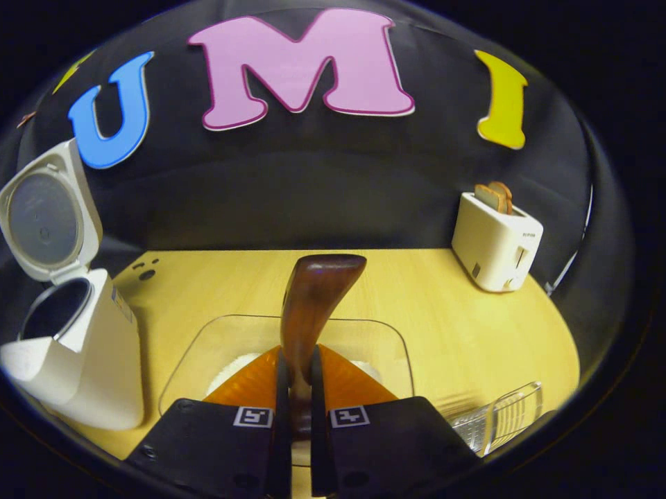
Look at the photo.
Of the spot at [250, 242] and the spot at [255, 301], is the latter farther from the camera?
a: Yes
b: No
b
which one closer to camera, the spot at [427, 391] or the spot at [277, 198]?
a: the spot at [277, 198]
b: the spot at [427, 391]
b
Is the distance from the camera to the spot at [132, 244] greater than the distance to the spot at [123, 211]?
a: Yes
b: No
a
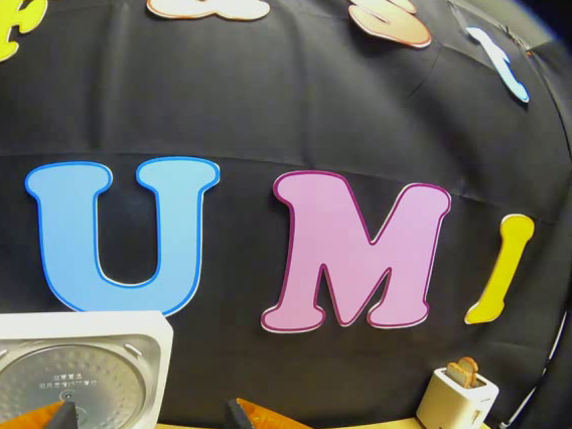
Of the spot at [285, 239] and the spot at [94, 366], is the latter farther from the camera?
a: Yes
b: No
b
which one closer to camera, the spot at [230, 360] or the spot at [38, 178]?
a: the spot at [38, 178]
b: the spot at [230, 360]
a
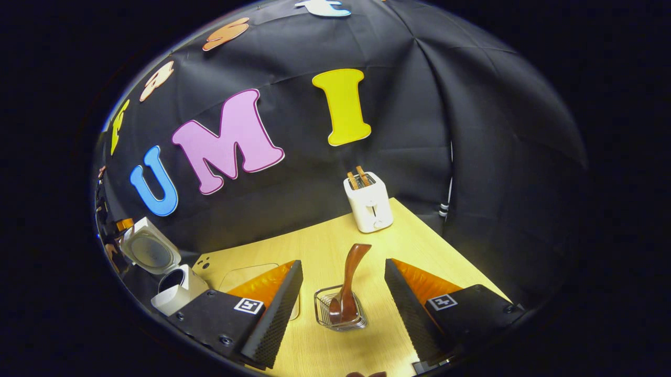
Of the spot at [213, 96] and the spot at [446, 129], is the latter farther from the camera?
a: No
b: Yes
b
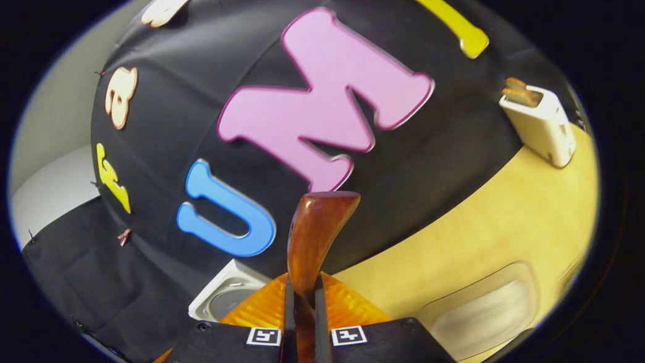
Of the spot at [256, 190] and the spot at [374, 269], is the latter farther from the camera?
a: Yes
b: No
a
